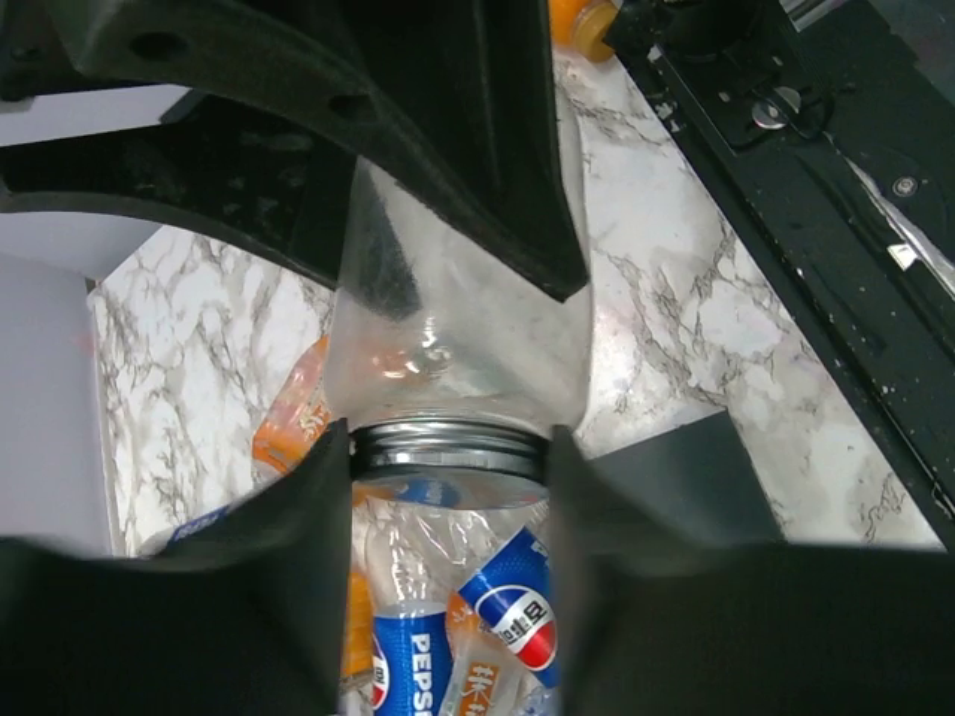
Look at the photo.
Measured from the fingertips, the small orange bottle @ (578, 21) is 426 mm away.
